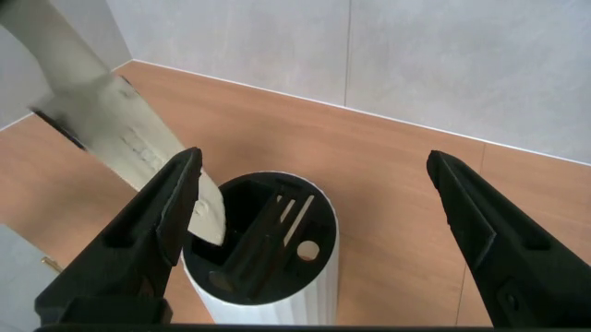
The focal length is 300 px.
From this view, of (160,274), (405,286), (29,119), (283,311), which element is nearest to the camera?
(160,274)

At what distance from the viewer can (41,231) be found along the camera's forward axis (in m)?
0.554

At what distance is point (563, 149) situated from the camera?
606mm

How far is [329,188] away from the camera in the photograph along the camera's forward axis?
1.902 feet

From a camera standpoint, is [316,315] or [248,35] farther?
[248,35]

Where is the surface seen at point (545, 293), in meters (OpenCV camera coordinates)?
(0.054, 0.028, 0.064)

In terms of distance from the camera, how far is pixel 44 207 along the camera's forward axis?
1.974ft

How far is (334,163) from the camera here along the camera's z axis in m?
0.634

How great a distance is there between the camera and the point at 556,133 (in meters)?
0.591

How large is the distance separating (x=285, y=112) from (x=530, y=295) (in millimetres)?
749

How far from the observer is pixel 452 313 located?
407mm

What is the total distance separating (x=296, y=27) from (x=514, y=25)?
1.382ft

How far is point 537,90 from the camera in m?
0.557

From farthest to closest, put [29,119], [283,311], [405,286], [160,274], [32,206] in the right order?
1. [29,119]
2. [32,206]
3. [405,286]
4. [283,311]
5. [160,274]

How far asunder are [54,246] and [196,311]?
30.8 centimetres

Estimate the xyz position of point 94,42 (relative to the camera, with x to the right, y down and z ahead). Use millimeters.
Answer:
(-624, -377, 937)

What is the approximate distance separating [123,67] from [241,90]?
47.2cm

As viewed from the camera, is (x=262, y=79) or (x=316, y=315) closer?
(x=316, y=315)

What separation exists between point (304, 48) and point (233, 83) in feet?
0.950

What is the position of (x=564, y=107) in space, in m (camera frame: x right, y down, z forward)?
(0.503, -0.104, 0.556)

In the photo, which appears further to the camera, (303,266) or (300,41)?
(300,41)

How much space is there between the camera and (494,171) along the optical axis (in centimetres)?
59.8

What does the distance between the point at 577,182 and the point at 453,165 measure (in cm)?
66.6
